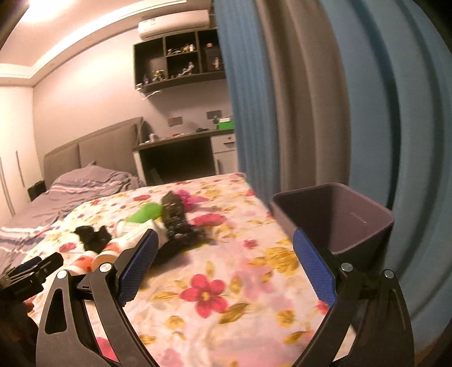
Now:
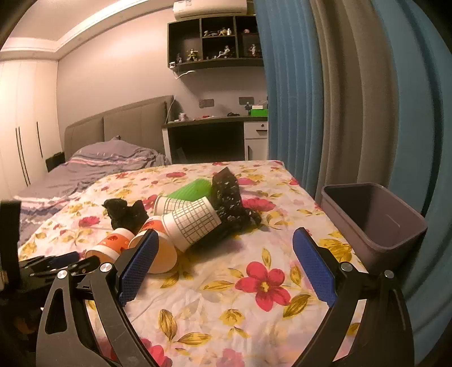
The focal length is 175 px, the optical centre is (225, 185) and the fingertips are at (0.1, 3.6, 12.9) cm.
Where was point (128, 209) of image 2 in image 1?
[95, 234]
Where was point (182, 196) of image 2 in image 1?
[137, 219]
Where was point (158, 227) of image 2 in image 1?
[115, 248]
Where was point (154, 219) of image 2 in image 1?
[113, 241]
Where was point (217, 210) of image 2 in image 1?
[167, 229]
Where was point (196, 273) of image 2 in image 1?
[148, 285]
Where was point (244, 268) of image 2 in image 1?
[189, 280]
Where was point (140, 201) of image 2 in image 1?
[104, 226]
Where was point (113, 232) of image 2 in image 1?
[82, 254]
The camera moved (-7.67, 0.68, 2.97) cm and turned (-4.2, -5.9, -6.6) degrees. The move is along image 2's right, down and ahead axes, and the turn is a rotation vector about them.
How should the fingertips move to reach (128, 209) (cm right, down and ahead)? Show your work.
Match in image 1: (95, 234)
Lens distortion: too large to triangulate
Depth by eye ≈ 30.5 cm
Right of the camera ≈ -19.1 cm
Down from the camera ≈ 4.8 cm
From the fingertips = (right, down, depth) - fingertips = (-19.1, 4.8, 30.5) - (0.1, 3.6, 12.9) = (-19.2, 1.2, 17.6) cm
Between the fingers? no
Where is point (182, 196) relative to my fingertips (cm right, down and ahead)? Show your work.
Match in image 1: (137, 219)
Lens distortion: too large to triangulate
Depth by eye ≈ 33.0 cm
Right of the camera = (x - centre x) · depth / focal length = (182 - 225) · 33.0 / 175 = -8.1 cm
Down from the camera = (y - centre y) · depth / focal length = (196 - 185) · 33.0 / 175 = 2.1 cm
From the fingertips = (right, down, depth) - fingertips = (-8.1, 2.1, 33.0) - (0.1, 3.6, 12.9) = (-8.2, -1.5, 20.1) cm
Between the fingers? no
